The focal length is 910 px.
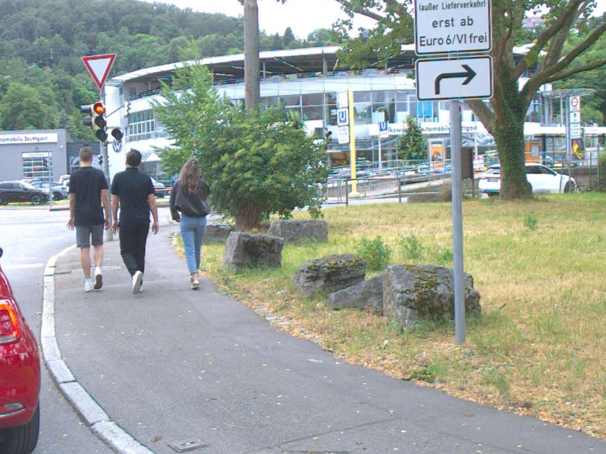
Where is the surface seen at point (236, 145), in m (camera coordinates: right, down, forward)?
(-1.42, -1.66, 19.38)

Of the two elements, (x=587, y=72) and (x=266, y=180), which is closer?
(x=266, y=180)

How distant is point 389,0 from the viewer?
7.30 metres

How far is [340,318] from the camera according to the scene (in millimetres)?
8971

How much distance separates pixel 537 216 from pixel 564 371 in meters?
15.2

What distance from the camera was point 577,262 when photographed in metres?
12.1

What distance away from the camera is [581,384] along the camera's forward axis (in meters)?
6.11

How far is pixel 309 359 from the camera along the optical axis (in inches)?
297

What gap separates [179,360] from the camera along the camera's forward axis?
754cm

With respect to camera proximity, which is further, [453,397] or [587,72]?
[587,72]

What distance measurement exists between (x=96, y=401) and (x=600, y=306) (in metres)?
4.82

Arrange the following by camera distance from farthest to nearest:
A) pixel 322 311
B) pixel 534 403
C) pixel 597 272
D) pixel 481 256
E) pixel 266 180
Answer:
1. pixel 266 180
2. pixel 481 256
3. pixel 597 272
4. pixel 322 311
5. pixel 534 403

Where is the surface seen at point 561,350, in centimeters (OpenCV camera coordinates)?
(194, 88, 710)

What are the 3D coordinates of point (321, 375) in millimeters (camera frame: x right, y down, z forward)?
(135, 1074, 6980)

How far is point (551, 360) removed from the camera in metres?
6.88

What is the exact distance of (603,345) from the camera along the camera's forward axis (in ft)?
23.7

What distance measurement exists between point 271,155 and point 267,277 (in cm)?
777

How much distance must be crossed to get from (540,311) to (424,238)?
24.0ft

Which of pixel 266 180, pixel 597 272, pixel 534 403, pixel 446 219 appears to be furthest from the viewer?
pixel 446 219

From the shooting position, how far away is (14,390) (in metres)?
4.82

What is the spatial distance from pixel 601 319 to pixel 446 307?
4.36 feet

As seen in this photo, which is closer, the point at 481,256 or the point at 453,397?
the point at 453,397

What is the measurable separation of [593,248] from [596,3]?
18450 mm
